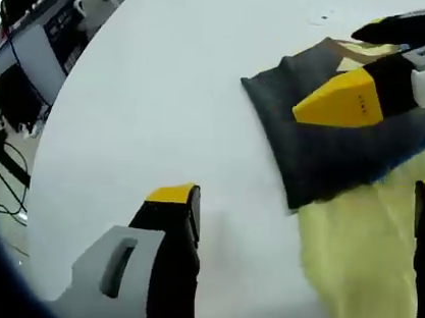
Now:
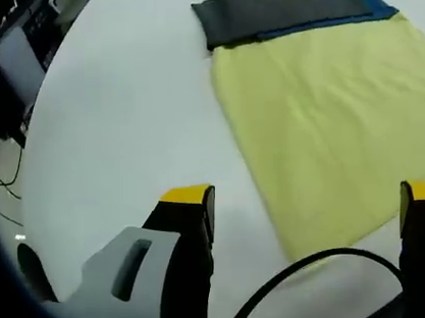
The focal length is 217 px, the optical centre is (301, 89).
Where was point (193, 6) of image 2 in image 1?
[244, 83]
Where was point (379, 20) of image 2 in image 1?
out of view
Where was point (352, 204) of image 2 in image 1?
out of view
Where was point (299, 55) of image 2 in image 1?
hidden
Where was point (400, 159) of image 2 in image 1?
out of view
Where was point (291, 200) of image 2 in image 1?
out of view
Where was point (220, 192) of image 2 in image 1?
out of view
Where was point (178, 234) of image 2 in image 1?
on the gripper
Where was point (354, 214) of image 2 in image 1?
out of view
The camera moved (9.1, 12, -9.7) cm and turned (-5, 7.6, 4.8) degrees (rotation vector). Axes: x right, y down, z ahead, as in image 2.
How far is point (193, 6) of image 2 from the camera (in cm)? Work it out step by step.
Same point in image 1: (244, 83)
Lens distortion: too large to triangulate
Estimated depth: about 31.2 cm
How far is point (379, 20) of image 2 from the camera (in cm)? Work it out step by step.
Same point in image 1: out of view, so can't triangulate
Estimated depth: about 35.8 cm
